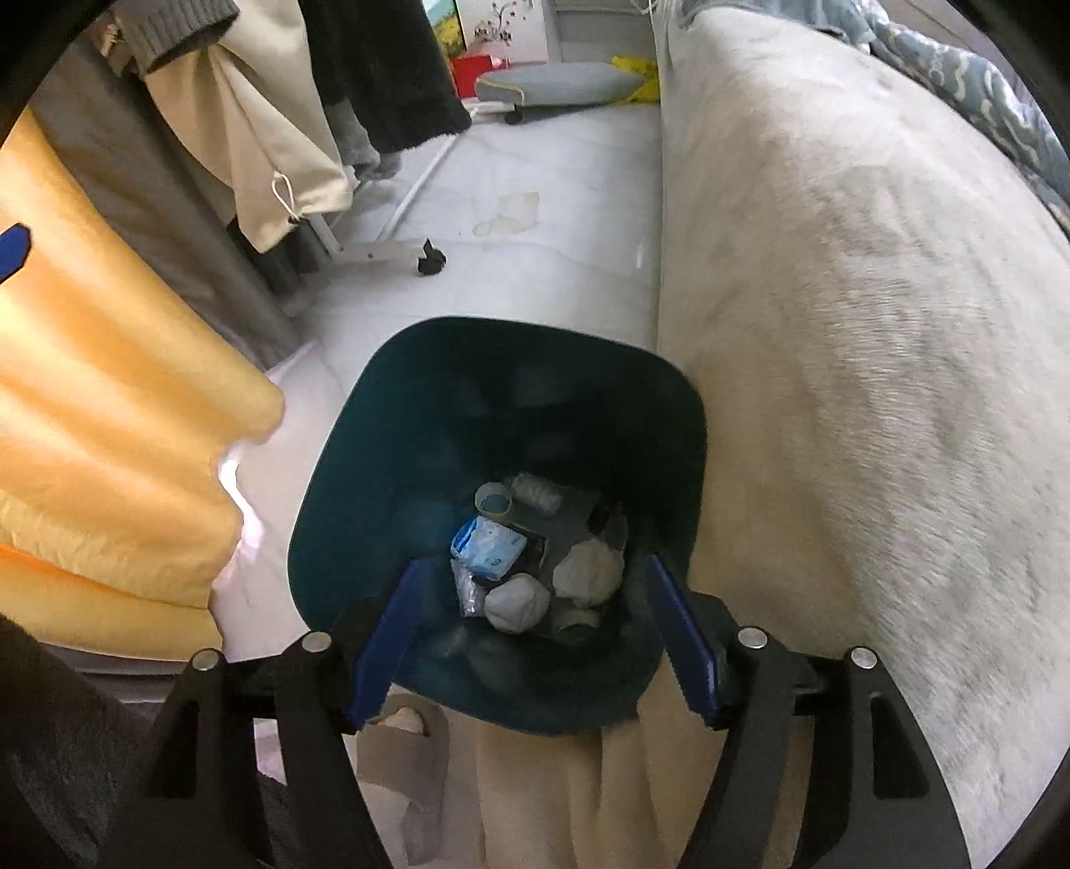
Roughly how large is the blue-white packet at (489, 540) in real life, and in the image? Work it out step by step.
Physical size ≈ 6.3 cm
Endpoints: (473, 573), (498, 523)
Size in the image = sqrt((498 - 473)^2 + (573 - 523)^2) = 56 px
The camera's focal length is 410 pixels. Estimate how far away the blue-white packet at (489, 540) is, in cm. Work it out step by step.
Distance = focal length * physical size / size in the image = 410 * 6.3 / 56 = 46.1 cm
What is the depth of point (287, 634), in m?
0.478
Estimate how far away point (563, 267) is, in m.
0.631
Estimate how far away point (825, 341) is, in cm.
10.0
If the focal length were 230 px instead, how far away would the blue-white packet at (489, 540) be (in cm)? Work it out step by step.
Distance = focal length * physical size / size in the image = 230 * 6.3 / 56 = 25.9 cm
